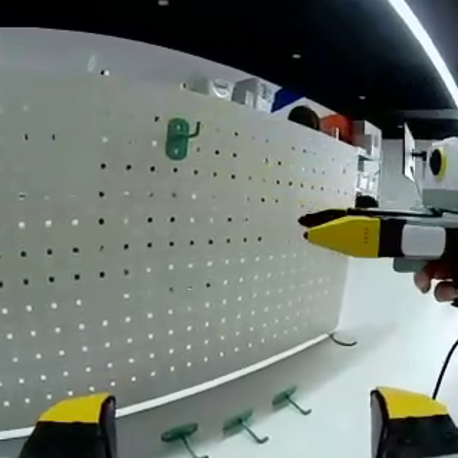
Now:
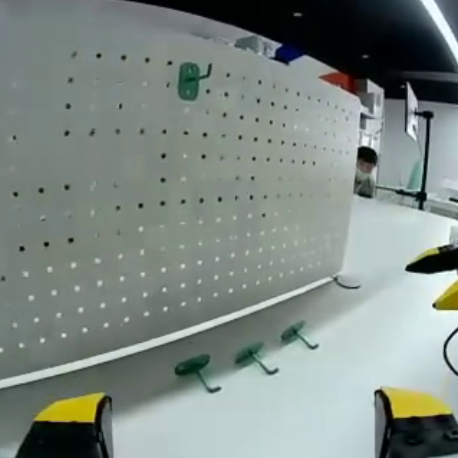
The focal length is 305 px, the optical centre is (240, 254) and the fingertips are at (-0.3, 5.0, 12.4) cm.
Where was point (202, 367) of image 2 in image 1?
[190, 434]
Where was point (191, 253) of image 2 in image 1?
[180, 319]
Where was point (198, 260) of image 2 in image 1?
[187, 326]
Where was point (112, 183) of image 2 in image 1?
[99, 246]
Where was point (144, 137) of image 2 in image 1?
[130, 198]
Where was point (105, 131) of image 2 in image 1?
[91, 191]
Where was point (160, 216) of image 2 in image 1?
[146, 281]
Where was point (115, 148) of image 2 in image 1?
[101, 210]
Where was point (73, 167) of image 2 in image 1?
[60, 229]
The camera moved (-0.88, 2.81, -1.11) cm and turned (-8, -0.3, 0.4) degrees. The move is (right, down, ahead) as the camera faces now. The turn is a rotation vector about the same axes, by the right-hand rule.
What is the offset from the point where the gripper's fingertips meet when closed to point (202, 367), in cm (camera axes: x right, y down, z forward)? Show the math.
In image 1: (190, 434)
Lens distortion: too large to triangulate
Estimated depth ≈ 33.4 cm
Right of the camera ≈ -4.4 cm
Down from the camera ≈ 13.0 cm
From the fingertips = (right, down, depth) - fingertips = (-4.4, 13.0, 33.4) - (-0.3, 5.0, 12.4) = (-4.1, 8.0, 21.0) cm
Between the fingers? no
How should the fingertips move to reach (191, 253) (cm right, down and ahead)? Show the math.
In image 1: (180, 319)
Lens distortion: too large to triangulate
Estimated depth ≈ 36.5 cm
Right of the camera = (x - centre x) · depth / focal length = (191 - 240) · 36.5 / 305 = -5.9 cm
Down from the camera = (y - centre y) · depth / focal length = (253 - 254) · 36.5 / 305 = -0.1 cm
From the fingertips = (right, down, depth) - fingertips = (-5.9, -0.1, 36.5) - (-0.3, 5.0, 12.4) = (-5.6, -5.1, 24.1) cm
Between the fingers? no
